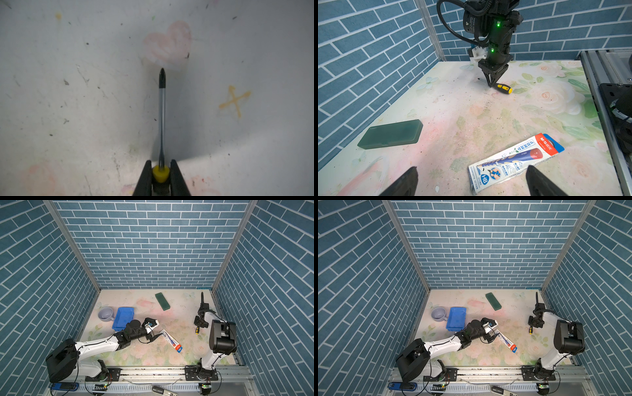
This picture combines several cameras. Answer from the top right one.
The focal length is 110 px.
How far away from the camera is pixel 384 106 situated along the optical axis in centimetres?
50.5

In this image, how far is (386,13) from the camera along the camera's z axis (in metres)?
0.449

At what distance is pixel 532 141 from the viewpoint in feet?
0.801

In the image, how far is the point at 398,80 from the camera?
21.23 inches

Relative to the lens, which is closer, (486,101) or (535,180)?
(535,180)

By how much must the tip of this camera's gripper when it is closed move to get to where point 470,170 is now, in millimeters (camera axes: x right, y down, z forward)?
(-5, 87, 143)

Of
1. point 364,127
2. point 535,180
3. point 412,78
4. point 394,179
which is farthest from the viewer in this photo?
point 412,78

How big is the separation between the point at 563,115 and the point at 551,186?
0.289 meters

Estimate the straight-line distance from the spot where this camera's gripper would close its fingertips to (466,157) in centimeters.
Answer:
18.6

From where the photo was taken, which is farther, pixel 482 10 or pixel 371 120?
pixel 371 120

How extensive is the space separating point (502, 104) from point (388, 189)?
0.324 metres

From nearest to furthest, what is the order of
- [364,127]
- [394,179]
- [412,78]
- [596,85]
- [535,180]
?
[535,180] < [394,179] < [596,85] < [364,127] < [412,78]

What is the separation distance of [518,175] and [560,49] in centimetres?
50.4

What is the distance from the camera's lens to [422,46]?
62.2 centimetres

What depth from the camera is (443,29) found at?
63.2 cm

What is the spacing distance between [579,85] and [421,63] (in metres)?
0.709

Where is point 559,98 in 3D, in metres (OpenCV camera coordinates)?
(0.257, -0.012, 0.323)

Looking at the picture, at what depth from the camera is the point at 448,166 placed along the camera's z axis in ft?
0.852

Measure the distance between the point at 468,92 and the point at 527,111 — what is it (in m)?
0.214

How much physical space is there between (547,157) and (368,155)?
48.2 centimetres

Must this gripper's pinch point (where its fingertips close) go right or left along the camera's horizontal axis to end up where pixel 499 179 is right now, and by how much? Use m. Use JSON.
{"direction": "right", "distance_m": 0.053}

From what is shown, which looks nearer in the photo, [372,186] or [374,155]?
[372,186]

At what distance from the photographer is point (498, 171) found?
223 mm

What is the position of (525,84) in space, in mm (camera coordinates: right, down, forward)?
(190, -59, 390)

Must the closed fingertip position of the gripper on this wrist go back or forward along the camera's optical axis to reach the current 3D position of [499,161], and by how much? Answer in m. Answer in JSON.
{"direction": "forward", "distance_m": 0.139}

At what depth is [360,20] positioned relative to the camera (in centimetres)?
38.8

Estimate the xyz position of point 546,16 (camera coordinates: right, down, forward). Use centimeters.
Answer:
(27.7, -30.2, 41.4)
